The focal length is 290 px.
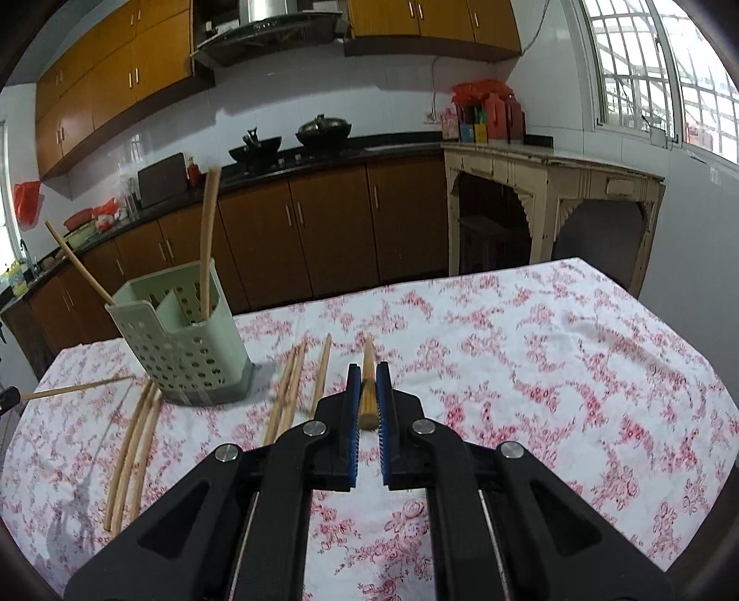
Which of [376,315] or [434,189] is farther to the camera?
[434,189]

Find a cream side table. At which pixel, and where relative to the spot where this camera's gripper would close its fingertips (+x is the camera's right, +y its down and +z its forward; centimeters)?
[554, 194], offset (51.5, -33.0, 50.2)

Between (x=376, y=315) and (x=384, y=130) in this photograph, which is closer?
(x=376, y=315)

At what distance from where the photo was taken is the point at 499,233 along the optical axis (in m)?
1.057

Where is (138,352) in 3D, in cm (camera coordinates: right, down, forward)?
(-25.1, 5.6, 23.1)

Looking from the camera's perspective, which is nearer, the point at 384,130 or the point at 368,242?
the point at 368,242

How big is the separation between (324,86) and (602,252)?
1.945 m

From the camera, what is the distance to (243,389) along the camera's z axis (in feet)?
0.921

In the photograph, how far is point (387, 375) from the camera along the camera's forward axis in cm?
11.1

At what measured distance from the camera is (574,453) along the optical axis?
0.175 meters

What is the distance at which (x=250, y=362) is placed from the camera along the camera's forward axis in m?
0.312

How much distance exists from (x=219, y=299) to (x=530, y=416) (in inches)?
12.65

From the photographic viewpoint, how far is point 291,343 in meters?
0.356

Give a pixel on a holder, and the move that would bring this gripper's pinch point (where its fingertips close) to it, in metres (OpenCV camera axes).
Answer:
(189, 354), offset (-0.178, 0.017, 0.108)

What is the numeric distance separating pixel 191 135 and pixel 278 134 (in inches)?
25.08

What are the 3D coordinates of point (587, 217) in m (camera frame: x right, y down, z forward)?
(1.153, -0.441, 1.131)

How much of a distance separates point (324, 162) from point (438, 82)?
1.144 metres

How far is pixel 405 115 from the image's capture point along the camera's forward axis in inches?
64.26

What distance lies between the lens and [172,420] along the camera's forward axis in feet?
0.826
